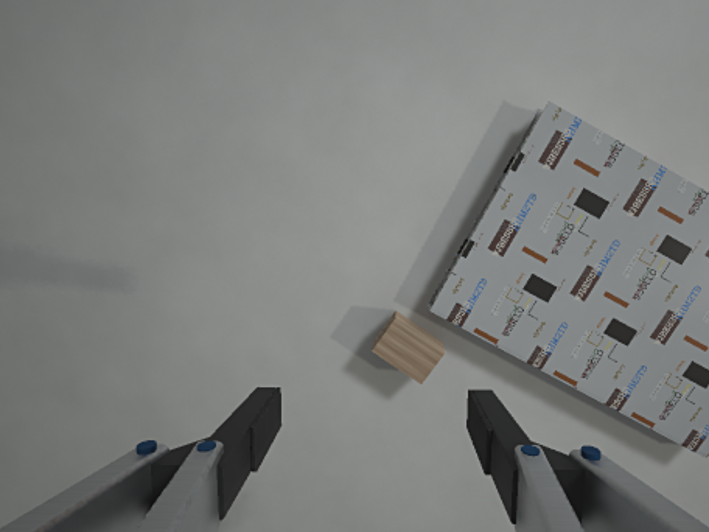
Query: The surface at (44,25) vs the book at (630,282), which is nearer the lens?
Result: book at (630,282)
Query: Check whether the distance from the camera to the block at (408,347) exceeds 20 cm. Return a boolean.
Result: True
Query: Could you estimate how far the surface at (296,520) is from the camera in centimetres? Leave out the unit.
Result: 32.7
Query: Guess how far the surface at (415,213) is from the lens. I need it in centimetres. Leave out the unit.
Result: 29.0
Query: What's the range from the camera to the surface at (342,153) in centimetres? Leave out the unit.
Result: 29.0
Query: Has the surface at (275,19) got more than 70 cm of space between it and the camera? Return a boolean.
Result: False
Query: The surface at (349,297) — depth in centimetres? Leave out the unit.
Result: 30.2
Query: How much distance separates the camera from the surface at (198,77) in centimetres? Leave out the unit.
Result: 29.5
